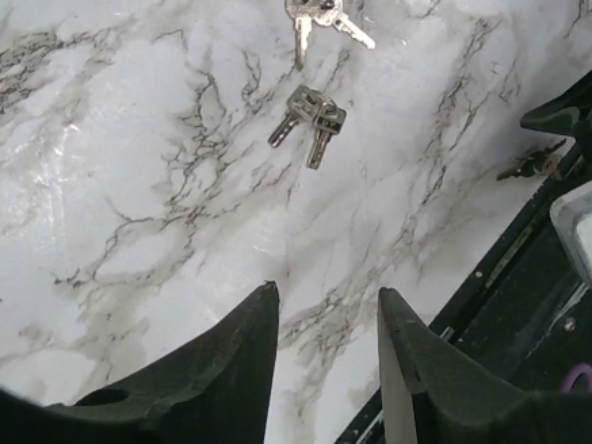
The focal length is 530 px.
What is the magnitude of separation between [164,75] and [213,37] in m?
0.034

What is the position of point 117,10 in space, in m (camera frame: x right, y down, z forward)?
(-0.093, -0.112, 0.292)

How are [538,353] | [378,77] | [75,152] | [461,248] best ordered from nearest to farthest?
1. [75,152]
2. [378,77]
3. [461,248]
4. [538,353]

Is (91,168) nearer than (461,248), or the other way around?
(91,168)

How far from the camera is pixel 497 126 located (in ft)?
1.162

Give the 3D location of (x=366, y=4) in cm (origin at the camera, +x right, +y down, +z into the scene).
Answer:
(4.3, -13.0, 31.7)

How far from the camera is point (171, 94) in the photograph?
30.8cm

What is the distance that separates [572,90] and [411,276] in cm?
16.0

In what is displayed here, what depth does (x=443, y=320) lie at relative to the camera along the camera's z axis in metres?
0.385

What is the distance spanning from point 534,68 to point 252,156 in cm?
20.1

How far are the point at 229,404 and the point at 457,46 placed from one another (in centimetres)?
30.4

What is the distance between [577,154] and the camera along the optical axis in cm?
37.4

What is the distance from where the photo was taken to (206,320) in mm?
344

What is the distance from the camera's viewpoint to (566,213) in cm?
19.5

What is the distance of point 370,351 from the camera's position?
375 mm

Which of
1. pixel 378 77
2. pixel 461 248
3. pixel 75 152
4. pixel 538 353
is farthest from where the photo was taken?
pixel 538 353

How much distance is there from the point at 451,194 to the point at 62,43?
250mm

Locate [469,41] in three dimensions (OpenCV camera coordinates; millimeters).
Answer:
(112, -117, 335)

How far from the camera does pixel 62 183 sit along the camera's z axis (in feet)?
1.008

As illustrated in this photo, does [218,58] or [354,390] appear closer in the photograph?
[218,58]

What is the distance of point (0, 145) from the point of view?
29.7cm

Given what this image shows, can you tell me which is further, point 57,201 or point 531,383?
point 531,383

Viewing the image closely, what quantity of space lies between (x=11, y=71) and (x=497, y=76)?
28.7cm
